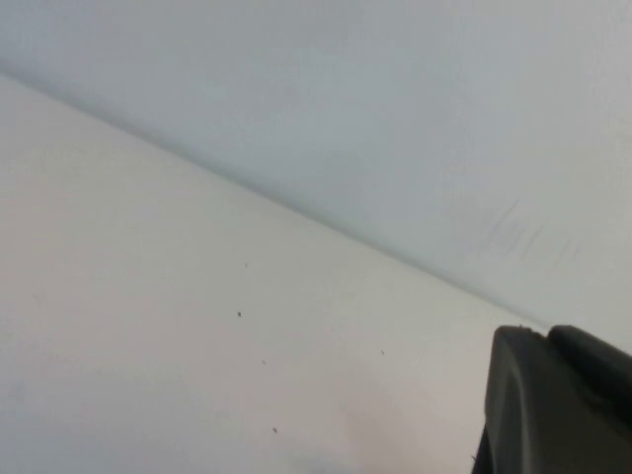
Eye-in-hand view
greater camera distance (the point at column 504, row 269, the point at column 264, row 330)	The point at column 504, row 269
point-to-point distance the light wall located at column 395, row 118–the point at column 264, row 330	30.9 cm
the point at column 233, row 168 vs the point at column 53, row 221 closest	The point at column 53, row 221
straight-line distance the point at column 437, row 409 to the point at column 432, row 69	35.2 cm
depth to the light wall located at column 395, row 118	65.1 cm
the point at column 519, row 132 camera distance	65.7 cm
